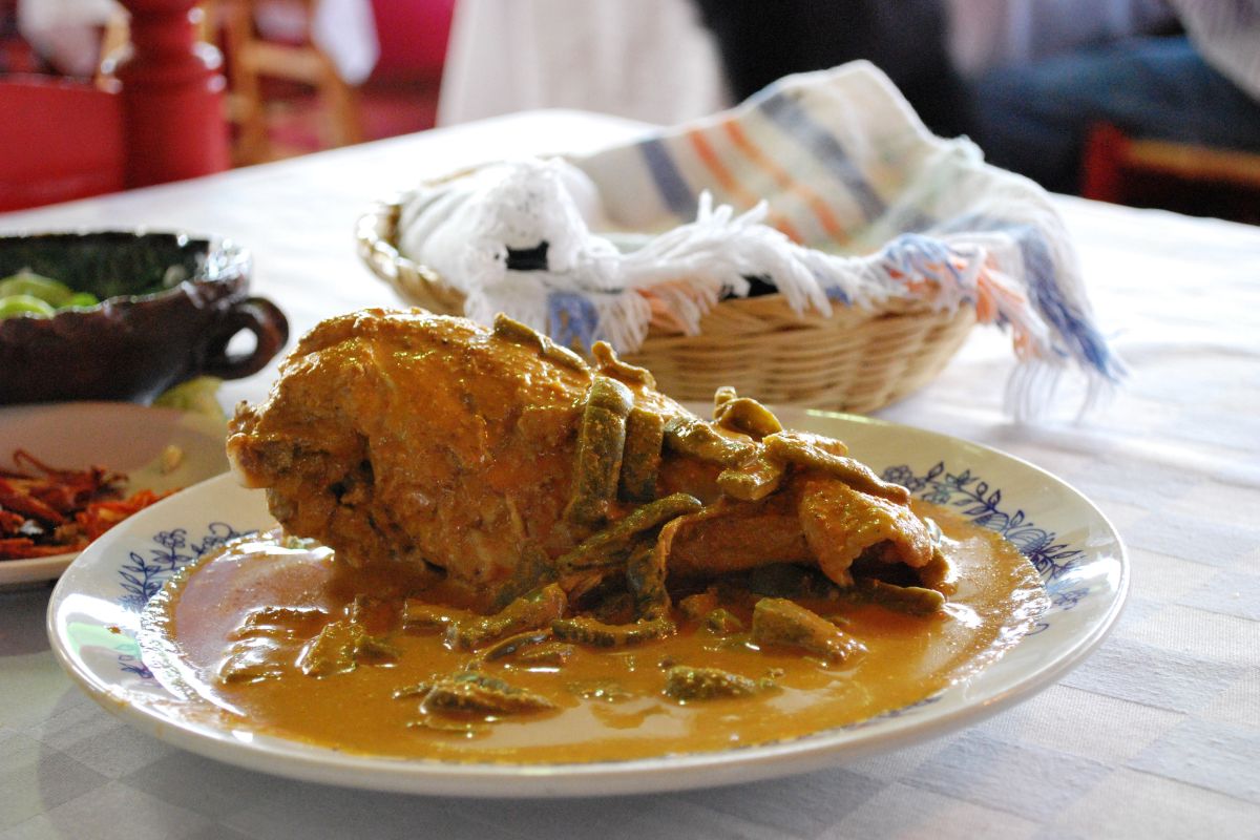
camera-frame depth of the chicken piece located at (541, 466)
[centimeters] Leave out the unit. 54.8
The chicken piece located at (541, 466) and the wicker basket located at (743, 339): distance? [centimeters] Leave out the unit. 15.6
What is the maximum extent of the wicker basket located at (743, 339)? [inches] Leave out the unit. 8.0
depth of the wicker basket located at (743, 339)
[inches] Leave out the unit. 27.0
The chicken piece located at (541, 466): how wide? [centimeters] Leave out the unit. 6.6
